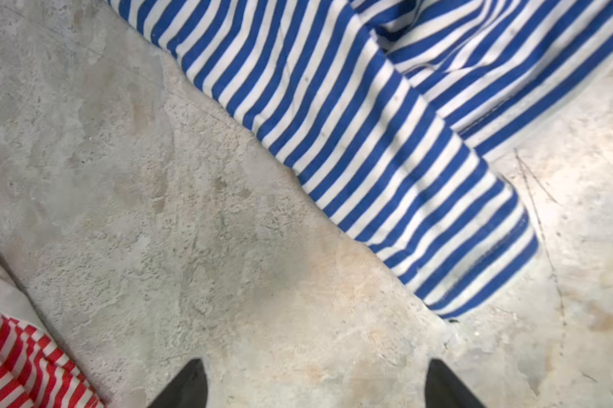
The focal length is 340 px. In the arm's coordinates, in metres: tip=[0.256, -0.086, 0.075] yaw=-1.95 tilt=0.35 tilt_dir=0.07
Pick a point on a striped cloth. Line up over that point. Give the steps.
Striped cloth: at (390, 16)
Going straight down, the gripper lands at: (336, 270)
Offset right in the picture ~ 0.023 m
Offset up in the picture ~ 0.109 m
Picture right, in the arm's axes = (cos(yaw), sin(yaw)) = (cos(-1.95), sin(-1.95)) = (-0.370, -0.929)
Picture up, in the arm's axes = (-sin(yaw), cos(yaw)) = (0.929, -0.370)
Move = offset right * picture right + offset up * picture up = 0.023 * (-0.370, -0.929) + 0.109 * (0.929, -0.370) = (0.093, -0.062) m
Target = tip + move = (0.256, -0.086) + (0.093, -0.062) = (0.349, -0.148) m
Distance to move = sqrt(0.093**2 + (-0.062)**2) = 0.112 m
Lined up before the move (within 0.02 m)? 0.112 >= 0.02, so no
